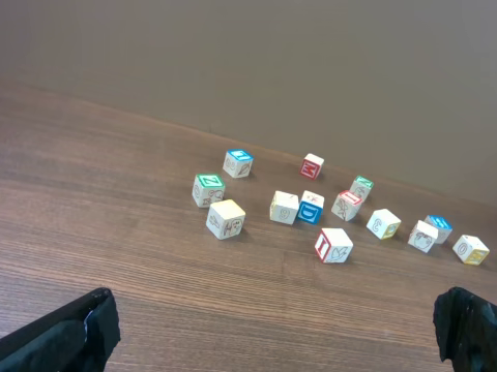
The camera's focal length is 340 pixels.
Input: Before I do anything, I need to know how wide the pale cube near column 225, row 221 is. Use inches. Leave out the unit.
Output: 1.5
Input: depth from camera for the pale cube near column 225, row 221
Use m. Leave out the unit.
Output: 0.364
